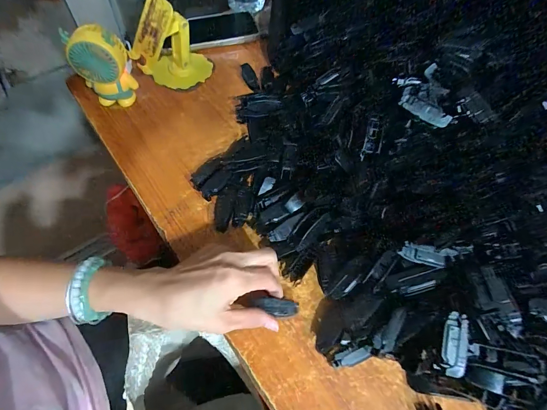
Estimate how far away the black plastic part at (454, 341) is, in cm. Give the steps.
Endpoints: (455, 311), (455, 378)
Actual size ≈ 5.4 cm
Size in pixels = 378 − 311 = 67 px
Focal length ≈ 300 px
Depth = focal length × actual size / size in pixels = 300 × 5.4 / 67 = 24.2 cm
